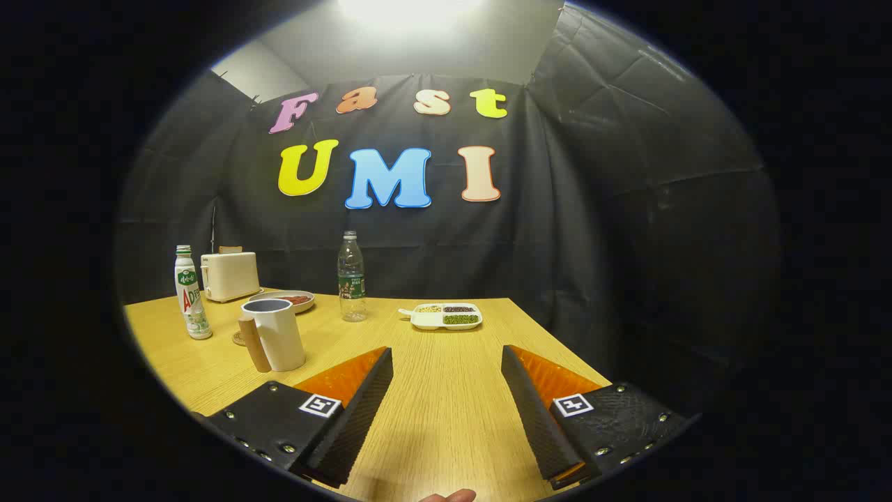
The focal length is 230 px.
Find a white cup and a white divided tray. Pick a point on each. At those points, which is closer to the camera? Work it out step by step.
White cup: at (277, 319), depth ≈ 21.7 cm
White divided tray: at (426, 319), depth ≈ 43.6 cm
Compare the depths: 21.7 < 43.6
Closer to the camera: white cup
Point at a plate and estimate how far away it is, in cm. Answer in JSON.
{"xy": [304, 305], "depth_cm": 48.4}
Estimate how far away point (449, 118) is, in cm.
83.3
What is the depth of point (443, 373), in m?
0.265
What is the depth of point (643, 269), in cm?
49.8
